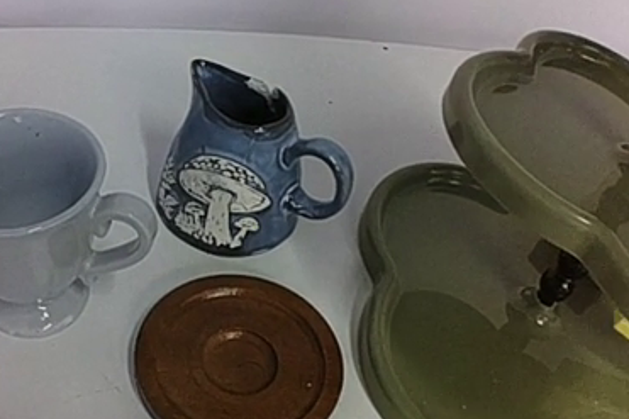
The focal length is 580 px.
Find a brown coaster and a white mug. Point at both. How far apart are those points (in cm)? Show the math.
Brown coaster: pixel (239, 365), depth ≈ 29.3 cm
White mug: pixel (14, 178), depth ≈ 28.8 cm
Gap across the image ≈ 15.4 cm
Depth gap = 29.3 - 28.8 = 0.5 cm
Distance = √(gap across the image² + depth gap²) = √(15.4² + 0.5²) = 15.4 cm
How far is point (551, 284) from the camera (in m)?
0.338
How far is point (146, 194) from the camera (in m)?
0.384
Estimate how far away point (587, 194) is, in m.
0.239
